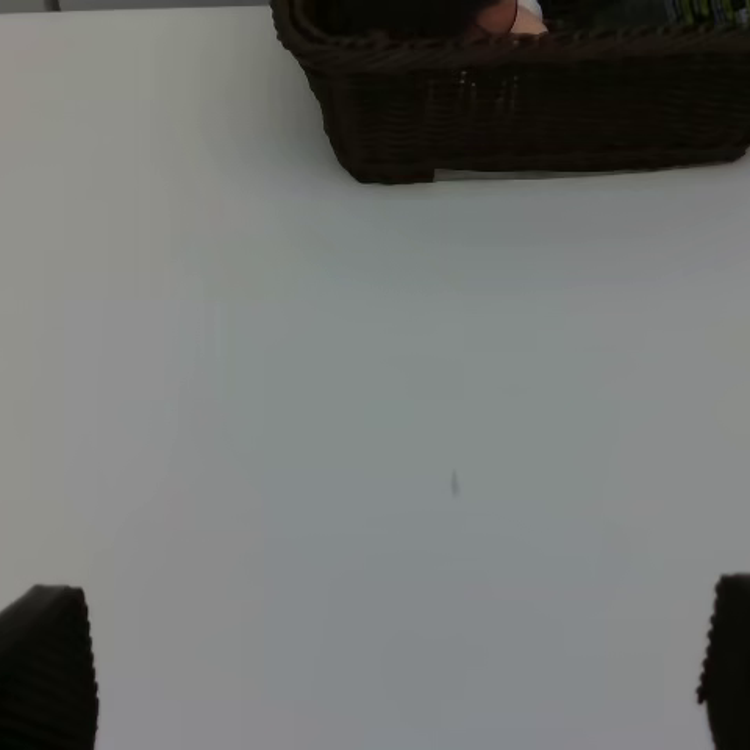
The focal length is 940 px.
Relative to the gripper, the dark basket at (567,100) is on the right.
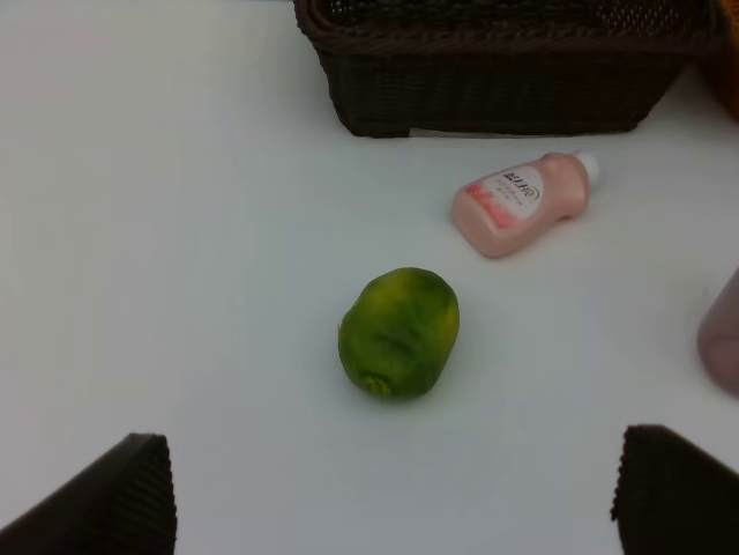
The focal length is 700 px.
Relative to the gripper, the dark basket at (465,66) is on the right.
